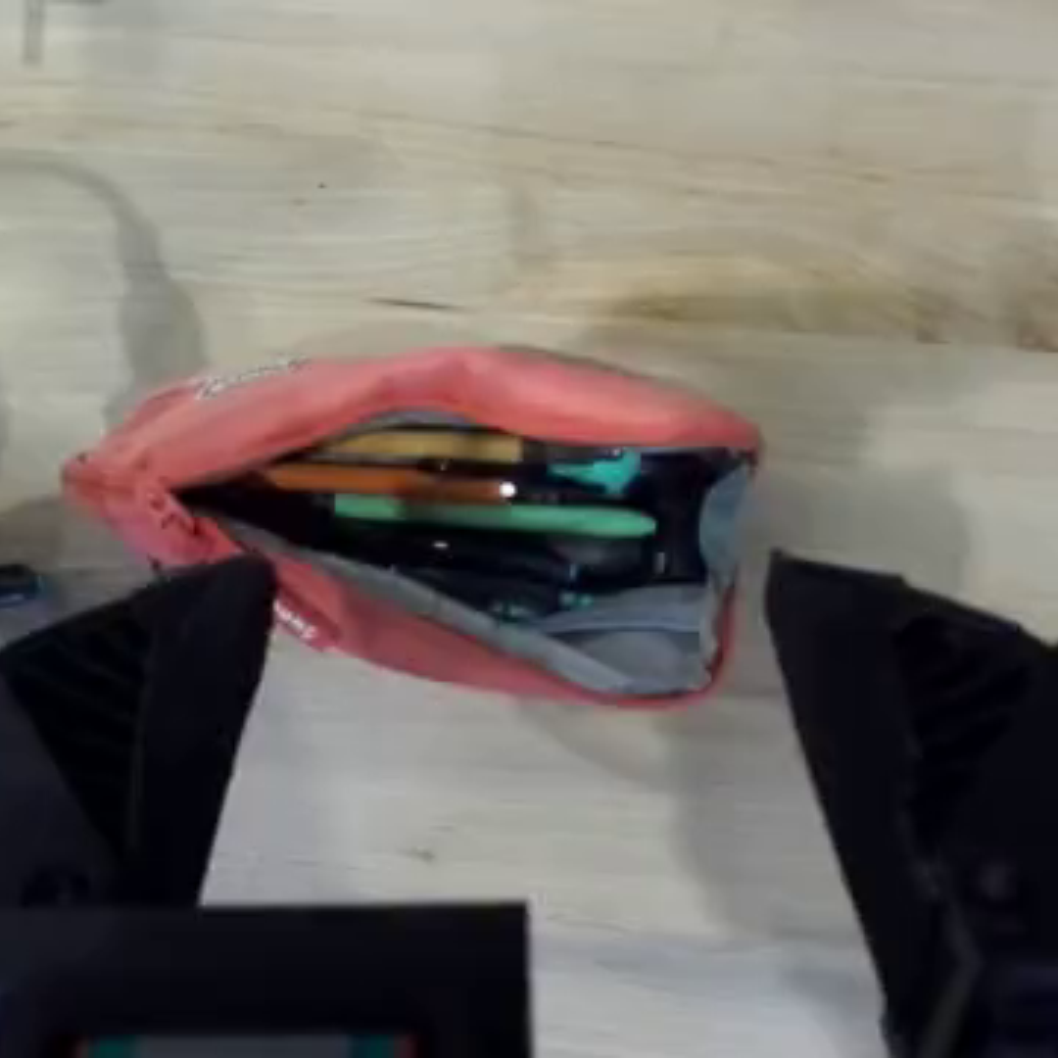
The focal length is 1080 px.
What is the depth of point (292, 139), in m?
0.403
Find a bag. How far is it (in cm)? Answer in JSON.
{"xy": [627, 645], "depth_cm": 33.4}
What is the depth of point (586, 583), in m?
0.374
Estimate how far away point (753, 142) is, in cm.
38.7
